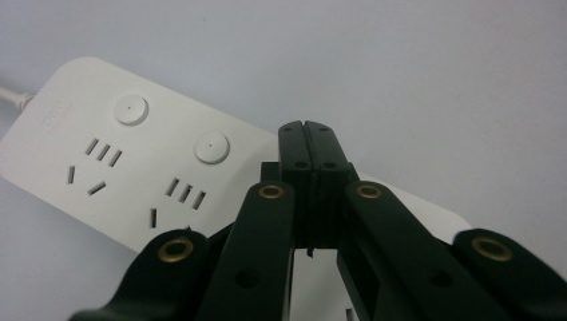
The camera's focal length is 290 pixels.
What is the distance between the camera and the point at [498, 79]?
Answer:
16.7 centimetres from the camera.
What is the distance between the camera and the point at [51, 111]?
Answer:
13.1 centimetres from the camera.
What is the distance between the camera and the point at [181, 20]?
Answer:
18.4 centimetres from the camera.
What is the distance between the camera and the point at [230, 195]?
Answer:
11.8 centimetres from the camera.
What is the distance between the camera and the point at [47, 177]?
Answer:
12.2 centimetres from the camera.
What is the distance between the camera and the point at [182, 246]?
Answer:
6.3 centimetres from the camera.
